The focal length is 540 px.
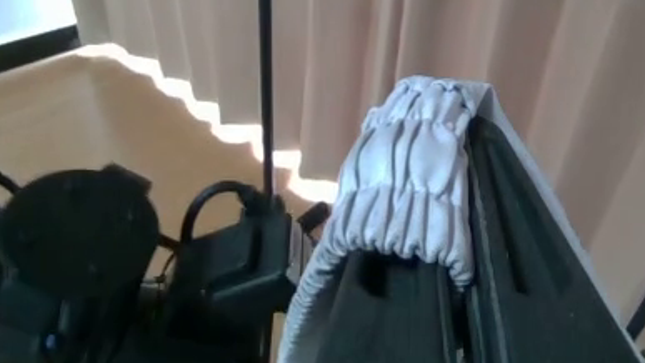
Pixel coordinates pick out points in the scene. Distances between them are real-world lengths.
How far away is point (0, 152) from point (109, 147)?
0.300 metres

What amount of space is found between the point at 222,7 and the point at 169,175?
52.1 centimetres

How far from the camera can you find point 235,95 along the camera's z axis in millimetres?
1506

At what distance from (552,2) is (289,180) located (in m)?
0.887

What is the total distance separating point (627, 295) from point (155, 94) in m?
1.454

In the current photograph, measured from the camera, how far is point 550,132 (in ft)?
2.986

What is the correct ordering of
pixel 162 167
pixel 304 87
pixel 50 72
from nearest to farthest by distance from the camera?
1. pixel 304 87
2. pixel 162 167
3. pixel 50 72

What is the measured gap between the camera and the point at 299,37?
121.2 centimetres

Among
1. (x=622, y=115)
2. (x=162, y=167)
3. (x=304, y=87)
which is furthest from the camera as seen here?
(x=162, y=167)

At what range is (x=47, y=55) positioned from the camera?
2088 millimetres

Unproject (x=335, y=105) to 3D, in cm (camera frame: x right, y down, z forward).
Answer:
(3.6, -17.6, 126.3)

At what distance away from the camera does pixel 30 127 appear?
5.867 ft

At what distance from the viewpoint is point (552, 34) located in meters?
0.825

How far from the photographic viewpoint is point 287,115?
54.29 inches

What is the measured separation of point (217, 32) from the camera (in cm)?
139.9

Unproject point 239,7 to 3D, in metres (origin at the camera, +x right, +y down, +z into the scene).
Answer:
(-0.191, -0.411, 1.301)

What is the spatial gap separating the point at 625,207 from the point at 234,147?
43.99 inches

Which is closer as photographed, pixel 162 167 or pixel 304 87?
pixel 304 87

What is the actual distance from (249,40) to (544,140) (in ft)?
2.497

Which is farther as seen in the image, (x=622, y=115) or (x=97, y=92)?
(x=97, y=92)

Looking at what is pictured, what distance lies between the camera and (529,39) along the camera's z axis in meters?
0.859

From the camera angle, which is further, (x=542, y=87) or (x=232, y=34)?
(x=232, y=34)

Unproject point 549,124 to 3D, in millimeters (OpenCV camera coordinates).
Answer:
(400, -100, 905)
